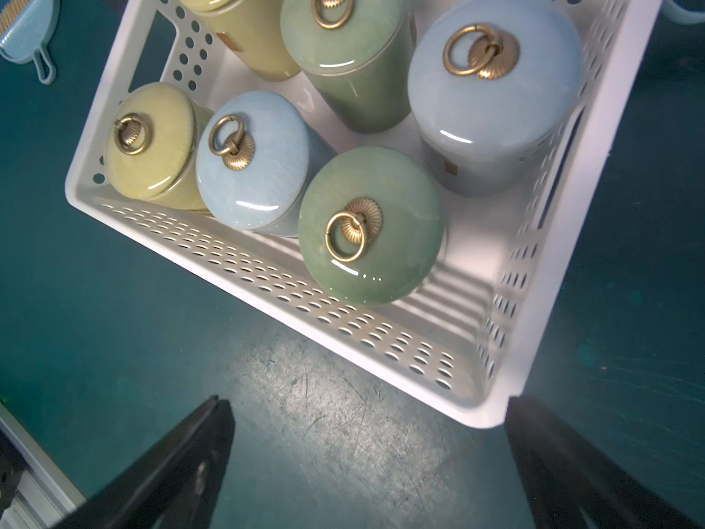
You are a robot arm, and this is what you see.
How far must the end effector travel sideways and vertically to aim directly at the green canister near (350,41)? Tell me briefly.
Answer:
About 1.3 cm left and 11.2 cm up.
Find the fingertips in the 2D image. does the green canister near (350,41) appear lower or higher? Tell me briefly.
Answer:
In the 2D image, the green canister near (350,41) appears higher than the fingertips.
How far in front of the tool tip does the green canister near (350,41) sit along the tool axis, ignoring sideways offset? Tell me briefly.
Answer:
Roughly 13.8 cm.
